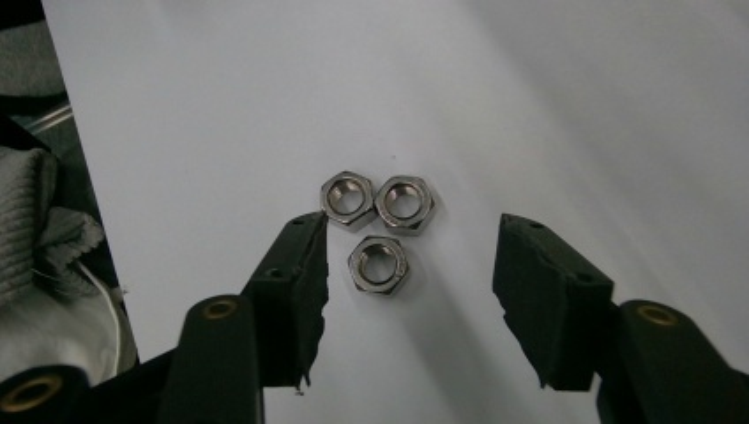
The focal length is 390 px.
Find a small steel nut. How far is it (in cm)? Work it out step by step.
Pixel: (347, 182)
Edges: (345, 171), (350, 230)
Size in pixels = √((350 − 345)² + (230 − 171)²) = 59 px
Actual size ≈ 2.3 cm
Depth = focal length × actual size / size in pixels = 390 × 2.3 / 59 = 15.2 cm
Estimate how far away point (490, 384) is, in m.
0.131
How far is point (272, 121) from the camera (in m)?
0.179
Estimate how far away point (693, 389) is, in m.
0.050
